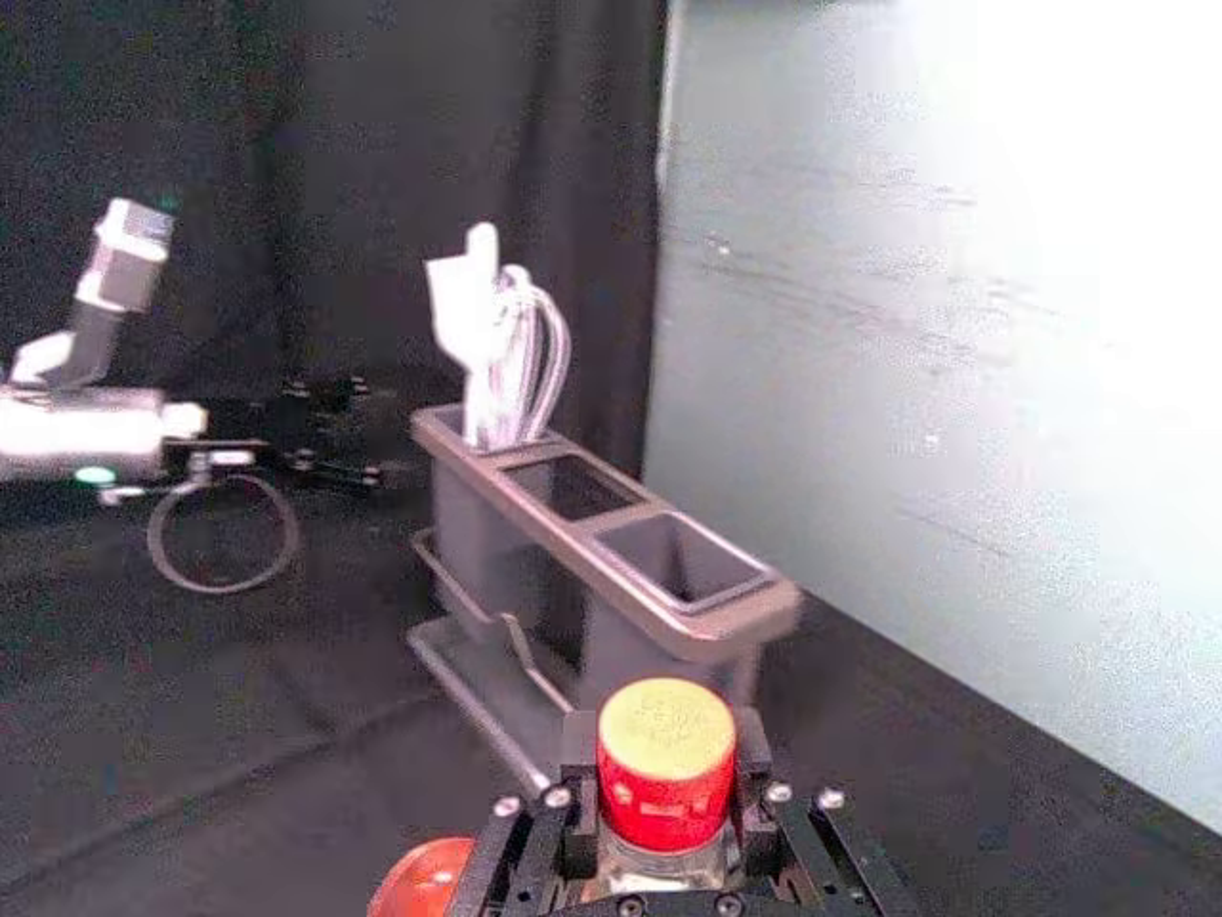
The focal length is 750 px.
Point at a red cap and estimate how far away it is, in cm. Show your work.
Pixel: (665, 763)
Opposite edges: (667, 679), (667, 854)
Span in the image = 854 - 679 = 175 px
Physical span ≈ 3.1 cm
Depth = focal length · physical span / span in the image = 750 · 3.1 / 175 = 13.3 cm
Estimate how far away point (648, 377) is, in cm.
108.5
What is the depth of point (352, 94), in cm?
82.0
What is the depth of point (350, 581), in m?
0.54
